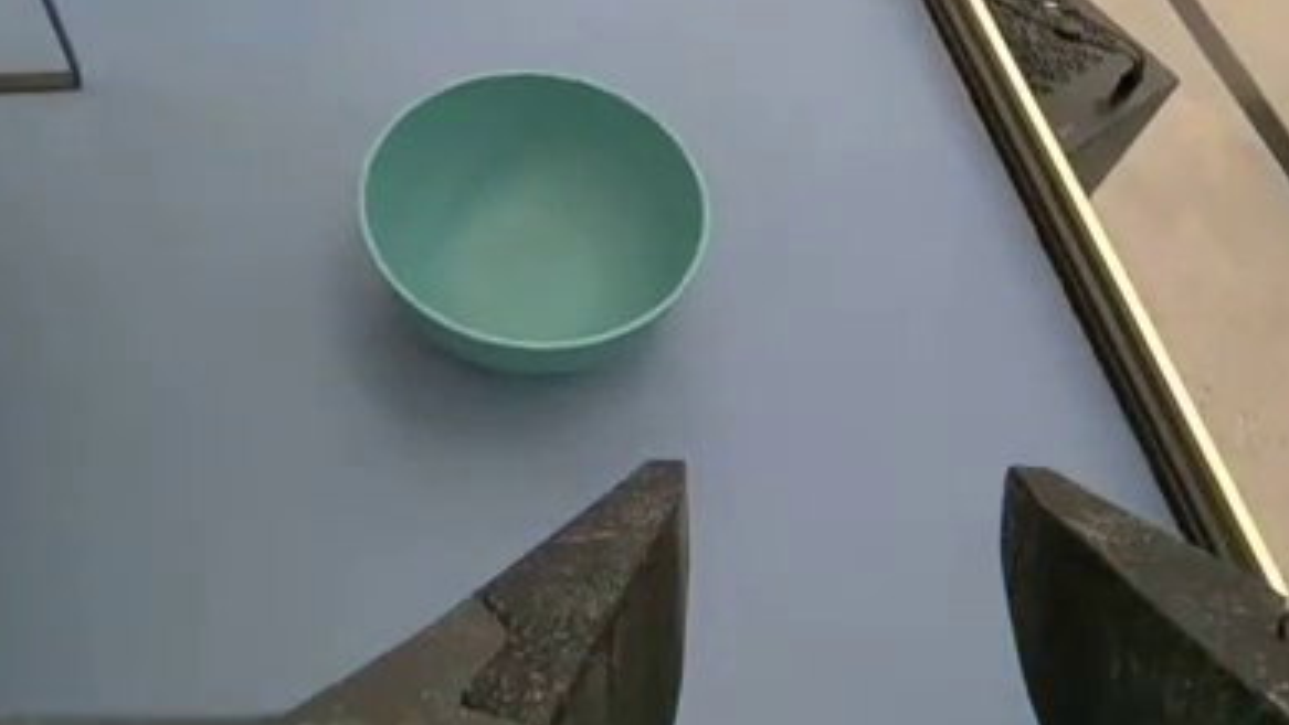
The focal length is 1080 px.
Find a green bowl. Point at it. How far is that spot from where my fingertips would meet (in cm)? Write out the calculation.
Where the fingertips would meet: at (854, 508), depth ~ 10.9 cm
Green bowl: at (531, 190), depth ~ 52.6 cm
Ahead = object depth - fingertip depth = 52.6 - 10.9 = 41.7 cm
Right of the fingertips ~ -11.7 cm
Down from the fingertips ~ -8.5 cm
Distance = sqrt(ahead**2 + right**2 + down**2) = sqrt(41.7**2 + (-11.7)**2 + (-8.5)**2) = 44.1 cm
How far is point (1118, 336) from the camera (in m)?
0.578
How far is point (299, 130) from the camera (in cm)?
53.9
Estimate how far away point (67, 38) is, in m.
0.508
